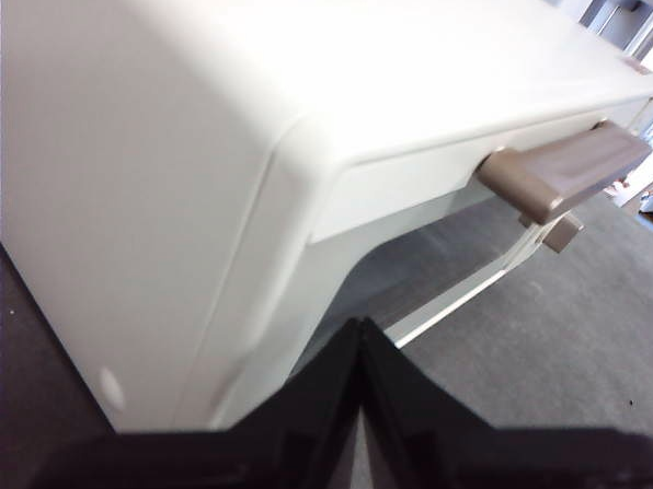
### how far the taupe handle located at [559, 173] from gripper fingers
95 mm

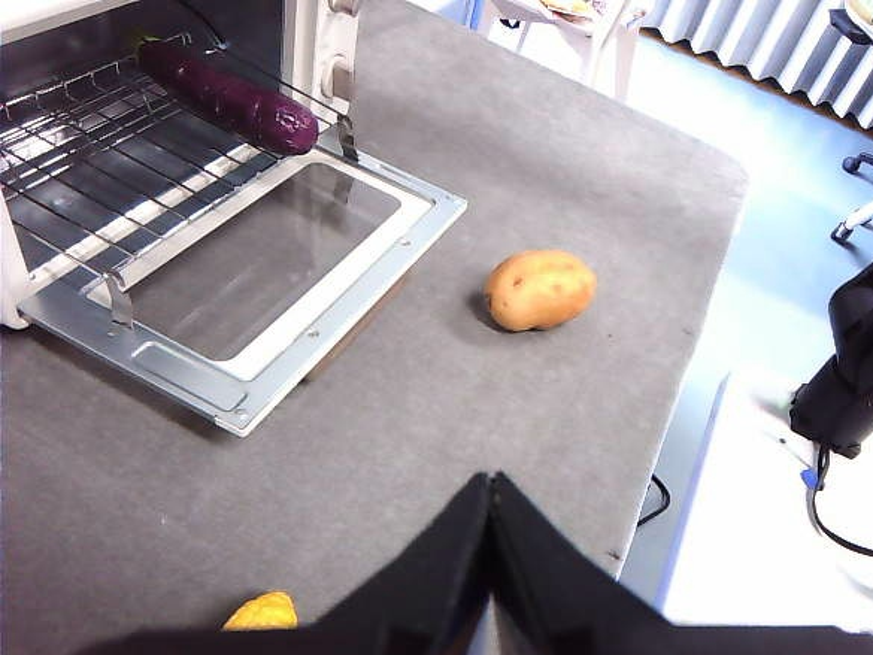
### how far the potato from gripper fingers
407 mm

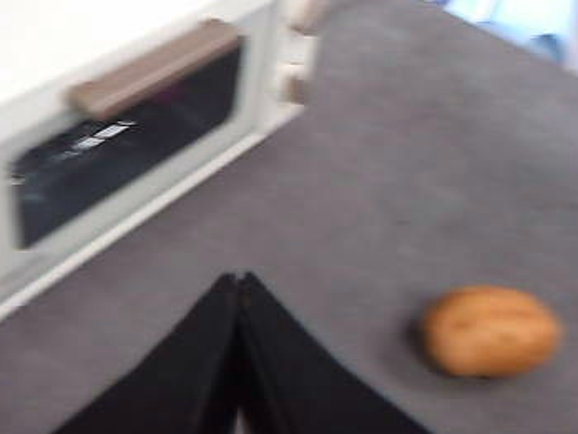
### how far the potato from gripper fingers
446 mm

